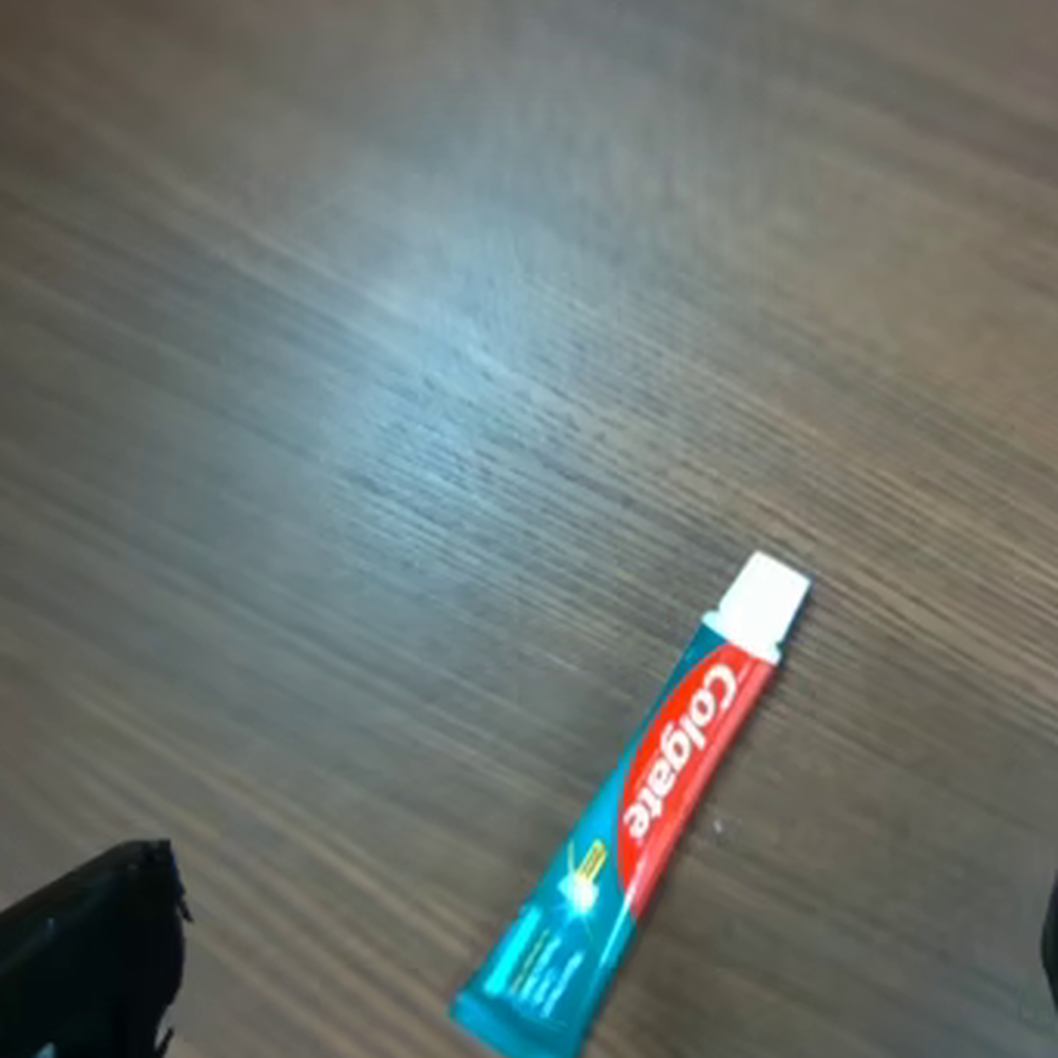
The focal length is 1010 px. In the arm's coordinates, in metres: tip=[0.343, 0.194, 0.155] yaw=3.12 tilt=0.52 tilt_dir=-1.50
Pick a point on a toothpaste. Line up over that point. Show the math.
Toothpaste: pixel (532, 997)
Spot straight below the gripper: (645, 710)
Gap right in the picture ~ -0.027 m
Gap up in the picture ~ -0.074 m
Picture right, in the arm's axes = (cos(yaw), sin(yaw)) = (cos(3.12), sin(3.12)) = (-1.000, 0.022)
Picture up, in the arm's axes = (-sin(yaw), cos(yaw)) = (-0.022, -1.000)
Move = gap right * picture right + gap up * picture up = -0.027 * (-1.000, 0.022) + (-0.074) * (-0.022, -1.000) = (0.029, 0.073) m
Goal = tip + move = (0.343, 0.194) + (0.029, 0.073) = (0.372, 0.267) m
Distance to move = sqrt(0.029**2 + 0.073**2) = 0.079 m
Lined up already (within 0.02 m)? 0.079 >= 0.02, so no
